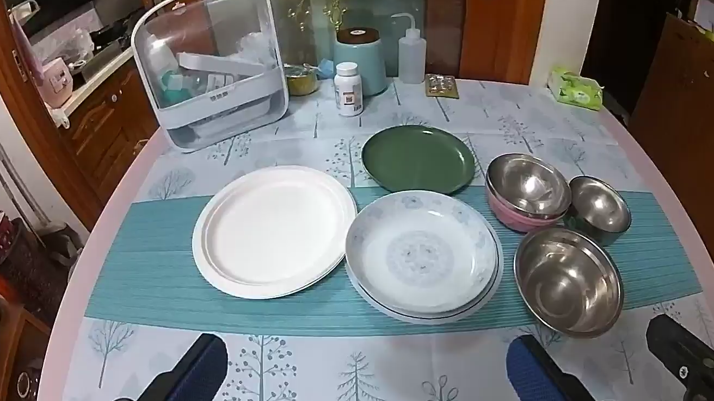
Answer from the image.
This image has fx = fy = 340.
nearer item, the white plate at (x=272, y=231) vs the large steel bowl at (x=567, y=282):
The large steel bowl.
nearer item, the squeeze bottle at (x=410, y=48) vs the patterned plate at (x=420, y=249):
The patterned plate.
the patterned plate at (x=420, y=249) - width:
20 centimetres.
